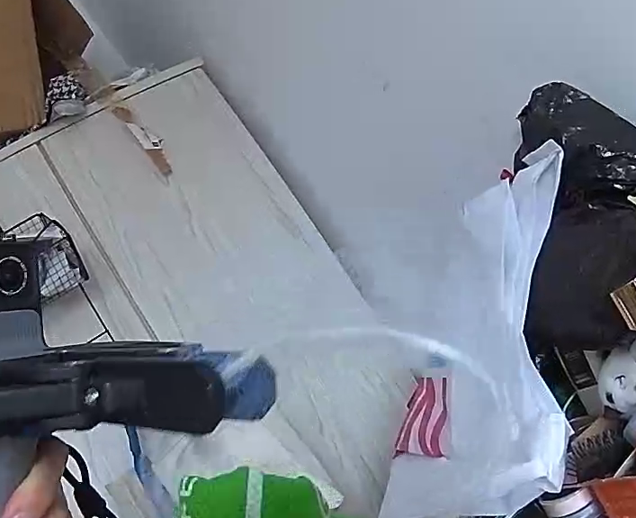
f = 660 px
lens-to-pale cabinet at x=125, y=224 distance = 4.0 feet.
direct distance the handle at x=349, y=336–point x=313, y=160 = 1.1 feet.
camera proximity point x=90, y=461 vs the handle at x=349, y=336 = Point x=90, y=461.
point x=546, y=12 camera distance = 2.1 feet.
distance from camera to point x=227, y=302 = 4.0 feet.
distance from camera to point x=313, y=160 = 4.1 feet.
viewer distance to point x=283, y=94 = 4.0 feet.
